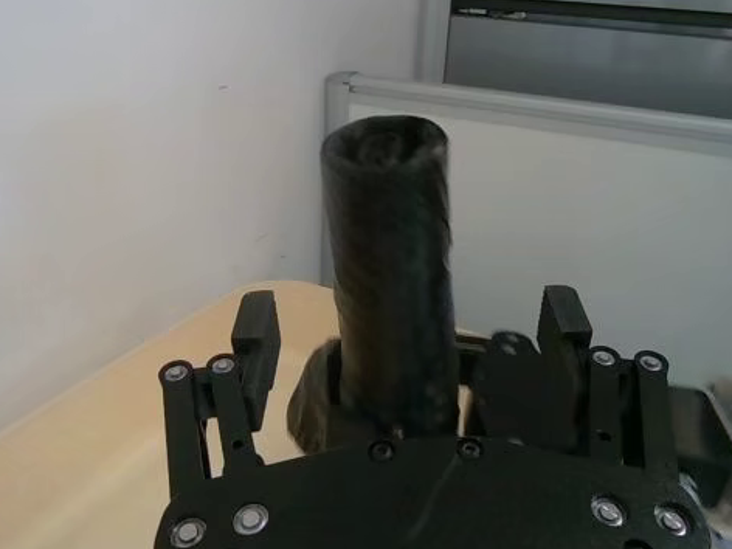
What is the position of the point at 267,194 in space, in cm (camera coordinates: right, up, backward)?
(-11.3, 9.2, -70.6)

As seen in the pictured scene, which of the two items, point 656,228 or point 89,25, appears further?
point 656,228

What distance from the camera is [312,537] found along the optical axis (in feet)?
0.381

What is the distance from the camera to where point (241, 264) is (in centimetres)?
69.4

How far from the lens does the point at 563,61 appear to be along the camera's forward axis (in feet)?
3.110

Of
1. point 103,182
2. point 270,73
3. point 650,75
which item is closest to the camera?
point 103,182

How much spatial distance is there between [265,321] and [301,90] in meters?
0.588

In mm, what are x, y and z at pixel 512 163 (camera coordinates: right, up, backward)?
(173, 131, -711)

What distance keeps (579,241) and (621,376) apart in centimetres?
59.7

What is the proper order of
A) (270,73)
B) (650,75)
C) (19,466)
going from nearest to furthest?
(19,466)
(270,73)
(650,75)

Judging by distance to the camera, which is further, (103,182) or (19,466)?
(103,182)

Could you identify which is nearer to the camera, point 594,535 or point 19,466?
point 594,535

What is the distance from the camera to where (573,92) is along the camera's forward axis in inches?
37.80

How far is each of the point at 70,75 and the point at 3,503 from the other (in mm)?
289

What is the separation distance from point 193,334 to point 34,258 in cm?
14.2

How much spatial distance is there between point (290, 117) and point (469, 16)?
44.3 centimetres

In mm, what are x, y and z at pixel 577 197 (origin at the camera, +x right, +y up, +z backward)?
(246, 89, -697)

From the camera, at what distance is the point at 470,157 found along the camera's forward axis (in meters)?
0.727

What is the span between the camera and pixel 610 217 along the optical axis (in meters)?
0.691

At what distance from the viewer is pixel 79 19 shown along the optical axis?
43.0cm

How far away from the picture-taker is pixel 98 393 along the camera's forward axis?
461 mm

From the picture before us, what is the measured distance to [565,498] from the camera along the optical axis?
11.9 cm

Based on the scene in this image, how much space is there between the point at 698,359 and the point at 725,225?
166mm
